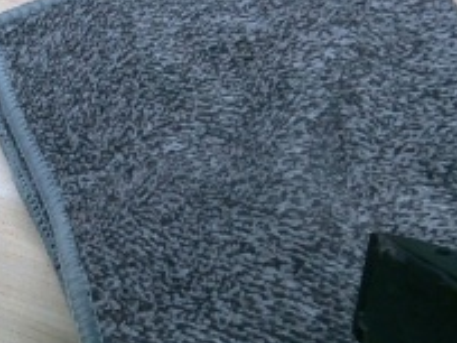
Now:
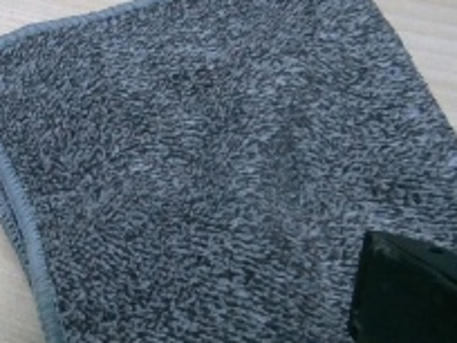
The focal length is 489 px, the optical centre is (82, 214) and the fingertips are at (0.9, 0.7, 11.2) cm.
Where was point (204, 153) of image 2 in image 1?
[244, 131]
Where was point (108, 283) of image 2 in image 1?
[144, 270]
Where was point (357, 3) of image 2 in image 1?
out of view
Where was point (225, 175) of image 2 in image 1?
[269, 156]
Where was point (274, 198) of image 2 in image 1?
[322, 180]
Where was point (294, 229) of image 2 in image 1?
[343, 215]
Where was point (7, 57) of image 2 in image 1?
[31, 26]
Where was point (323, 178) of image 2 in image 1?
[373, 160]
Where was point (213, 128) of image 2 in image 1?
[255, 105]
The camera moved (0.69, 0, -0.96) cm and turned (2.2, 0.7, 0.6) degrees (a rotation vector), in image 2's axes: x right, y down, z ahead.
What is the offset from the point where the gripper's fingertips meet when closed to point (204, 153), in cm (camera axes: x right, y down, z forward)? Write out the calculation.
Match in image 1: (244, 131)
Lens distortion: small
With the camera's turn undone = (244, 131) rotated by (-2.2, -0.7, -0.6) degrees = (236, 149)
Parallax in x = 236 − 204 = 32 px
Pixels from centre = 236 − 82 = 154 px
Depth = (focal length × move right − pixels from centre × move ahead) / parallax = (489 × 0.69 − 154 × (-0.96)) / 32 = (337.41 − (-147.84)) / 32 = 485.25 / 32 = 15.2 cm
Right of the camera = (x − centre x) × depth / focal length = (204 − 82) × 15.2 / 489 = 3.8 cm
Down from the camera = (y − centre y) × depth / focal length = (153 − 214) × 15.2 / 489 = -1.9 cm
Offset = (right, down, depth) − fingertips = (3.8, -1.9, 15.2) − (0.9, 0.7, 11.2) = (2.9, -2.6, 4.0) cm
If I closed now, would that point be between the fingertips? no
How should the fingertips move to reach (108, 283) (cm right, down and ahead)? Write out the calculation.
Match in image 1: (144, 270)
Lens distortion: small
With the camera's turn undone = (144, 270) rotated by (-2.2, -0.7, -0.6) degrees = (139, 288)
Parallax in x = 139 − 108 = 31 px
Pixels from centre = 139 − 82 = 57 px
Depth = (focal length × move right − pixels from centre × move ahead) / parallax = (489 × 0.69 − 57 × (-0.96)) / 31 = (337.41 − (-54.72)) / 31 = 392.13 / 31 = 12.6 cm
Right of the camera = (x − centre x) × depth / focal length = (108 − 82) × 12.6 / 489 = 0.7 cm
Down from the camera = (y − centre y) × depth / focal length = (283 − 214) × 12.6 / 489 = 1.8 cm
Offset = (right, down, depth) − fingertips = (0.7, 1.8, 12.6) − (0.9, 0.7, 11.2) = (-0.2, 1.1, 1.4) cm
If I closed now, would that point be between the fingertips? maybe
